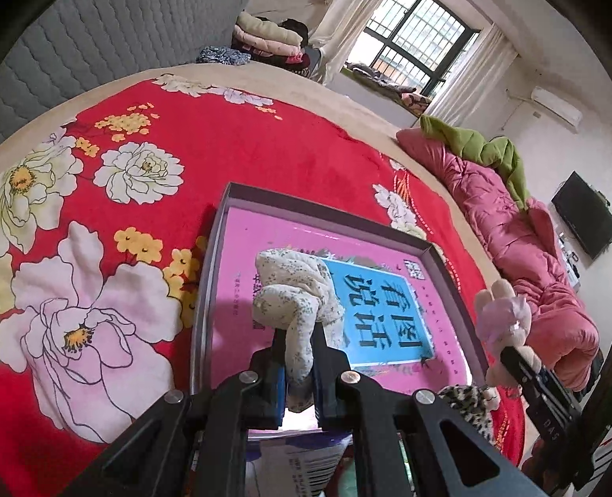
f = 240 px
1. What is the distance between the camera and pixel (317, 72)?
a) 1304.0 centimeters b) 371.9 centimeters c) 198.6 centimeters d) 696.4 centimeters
c) 198.6 centimeters
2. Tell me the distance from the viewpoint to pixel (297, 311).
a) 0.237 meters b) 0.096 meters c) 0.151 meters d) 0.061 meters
b) 0.096 meters
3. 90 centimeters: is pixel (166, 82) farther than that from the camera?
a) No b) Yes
a) No
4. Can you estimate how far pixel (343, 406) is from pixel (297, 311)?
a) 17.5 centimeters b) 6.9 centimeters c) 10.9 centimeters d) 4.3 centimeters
d) 4.3 centimeters
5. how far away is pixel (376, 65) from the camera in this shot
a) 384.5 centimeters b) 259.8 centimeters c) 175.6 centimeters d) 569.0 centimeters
b) 259.8 centimeters
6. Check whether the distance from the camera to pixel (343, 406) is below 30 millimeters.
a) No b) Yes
a) No
